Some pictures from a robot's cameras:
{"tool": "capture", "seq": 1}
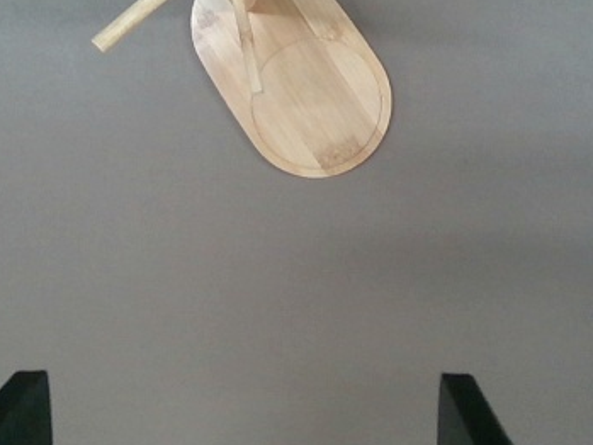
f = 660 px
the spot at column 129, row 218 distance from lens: 625 mm
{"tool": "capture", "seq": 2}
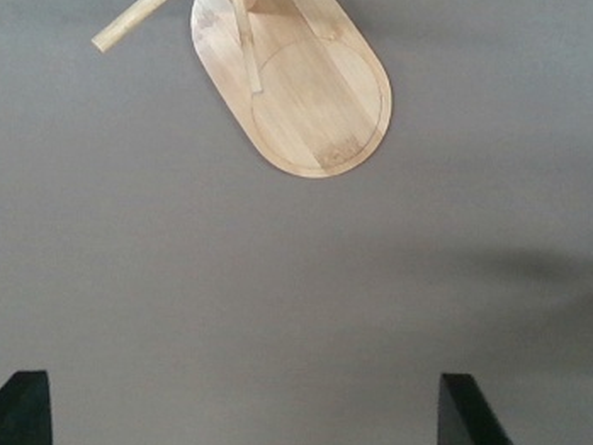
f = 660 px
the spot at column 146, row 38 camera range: 591 mm
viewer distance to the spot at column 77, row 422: 666 mm
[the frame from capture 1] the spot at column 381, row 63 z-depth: 602 mm
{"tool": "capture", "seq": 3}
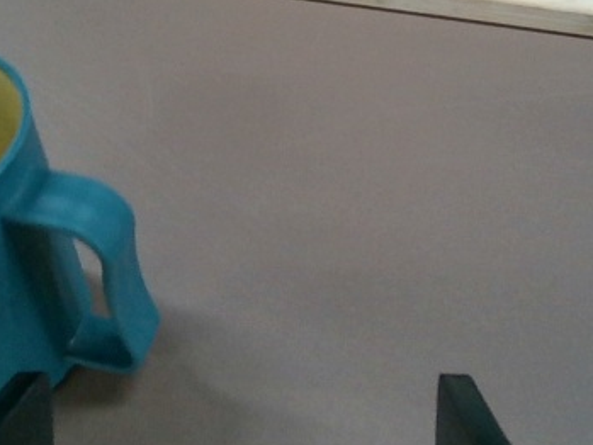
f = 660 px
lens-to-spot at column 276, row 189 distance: 284 mm
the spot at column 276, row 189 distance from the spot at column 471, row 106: 111 mm
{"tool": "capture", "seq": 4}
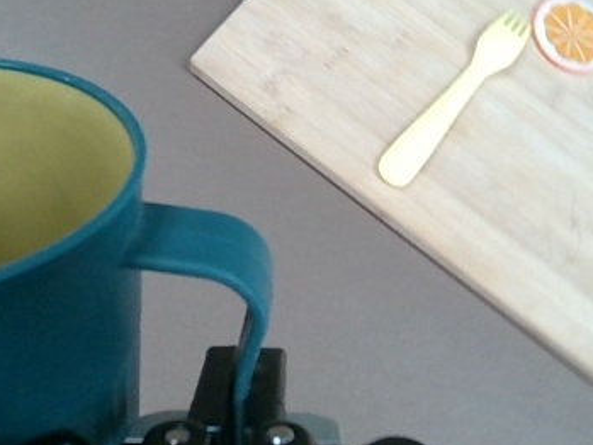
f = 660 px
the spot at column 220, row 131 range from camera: 415 mm
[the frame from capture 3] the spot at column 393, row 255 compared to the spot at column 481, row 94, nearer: the spot at column 393, row 255
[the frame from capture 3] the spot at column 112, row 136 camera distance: 306 mm
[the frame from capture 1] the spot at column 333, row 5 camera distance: 580 mm
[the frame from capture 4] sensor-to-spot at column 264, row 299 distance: 122 mm
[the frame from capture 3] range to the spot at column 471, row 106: 323 mm
